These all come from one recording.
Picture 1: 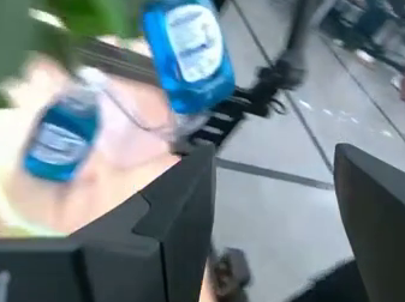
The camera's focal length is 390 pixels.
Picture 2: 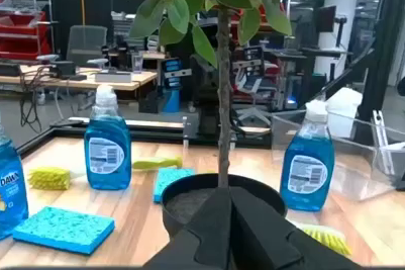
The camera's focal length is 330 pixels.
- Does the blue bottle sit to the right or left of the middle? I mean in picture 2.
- right
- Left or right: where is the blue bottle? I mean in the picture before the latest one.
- left
